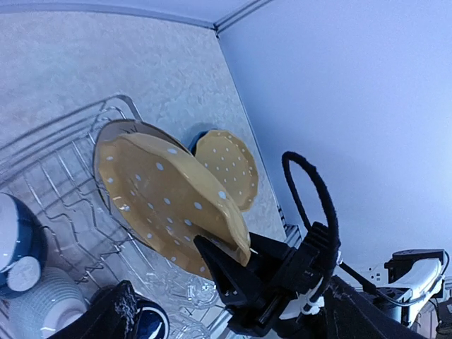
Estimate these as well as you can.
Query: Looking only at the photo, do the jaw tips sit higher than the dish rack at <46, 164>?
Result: no
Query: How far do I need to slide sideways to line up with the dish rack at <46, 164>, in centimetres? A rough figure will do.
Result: 27 cm to the left
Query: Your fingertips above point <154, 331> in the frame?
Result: yes
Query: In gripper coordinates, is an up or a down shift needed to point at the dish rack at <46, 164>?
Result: down
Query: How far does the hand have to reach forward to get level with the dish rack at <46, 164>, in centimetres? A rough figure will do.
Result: 21 cm
